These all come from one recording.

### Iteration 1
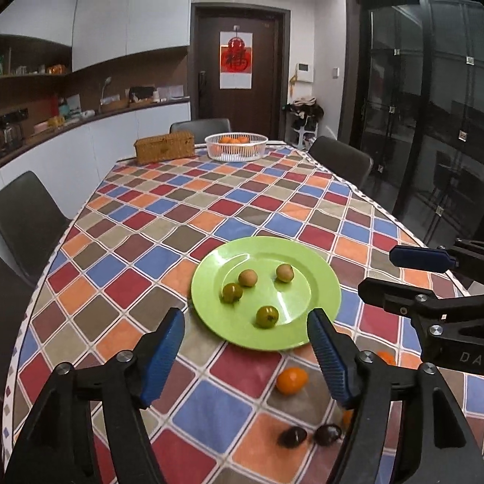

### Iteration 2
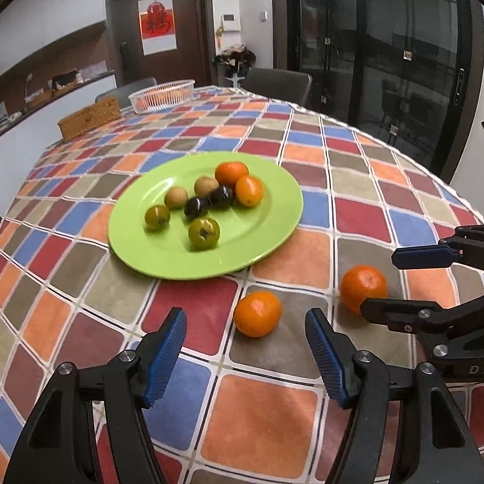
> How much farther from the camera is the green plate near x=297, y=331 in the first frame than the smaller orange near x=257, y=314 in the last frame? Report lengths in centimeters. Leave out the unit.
12.5
